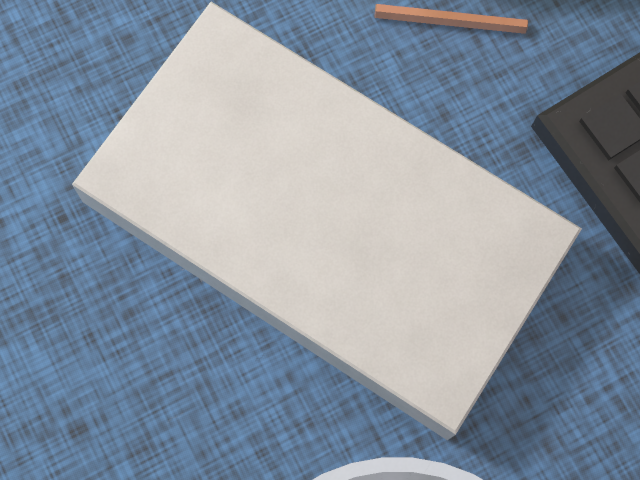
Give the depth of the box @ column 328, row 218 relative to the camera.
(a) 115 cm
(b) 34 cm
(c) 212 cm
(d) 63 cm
(b) 34 cm
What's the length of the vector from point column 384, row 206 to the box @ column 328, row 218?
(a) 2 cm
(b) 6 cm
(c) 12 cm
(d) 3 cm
(a) 2 cm
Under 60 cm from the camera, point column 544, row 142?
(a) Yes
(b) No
(a) Yes
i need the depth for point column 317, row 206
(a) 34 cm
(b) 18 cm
(a) 34 cm
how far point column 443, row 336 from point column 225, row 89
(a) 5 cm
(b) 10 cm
(b) 10 cm
